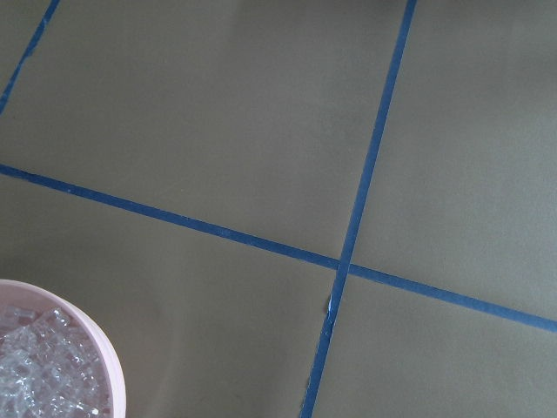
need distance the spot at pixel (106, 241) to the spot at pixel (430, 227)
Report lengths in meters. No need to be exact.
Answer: 0.32 m
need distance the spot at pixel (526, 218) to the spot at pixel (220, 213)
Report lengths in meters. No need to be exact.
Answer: 0.30 m
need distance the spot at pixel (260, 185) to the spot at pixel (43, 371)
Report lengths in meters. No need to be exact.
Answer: 0.25 m
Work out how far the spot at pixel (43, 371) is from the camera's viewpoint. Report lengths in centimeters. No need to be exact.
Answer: 32 cm
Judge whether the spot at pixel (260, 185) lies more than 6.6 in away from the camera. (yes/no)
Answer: yes
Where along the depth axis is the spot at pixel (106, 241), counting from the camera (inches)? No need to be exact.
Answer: 16 in
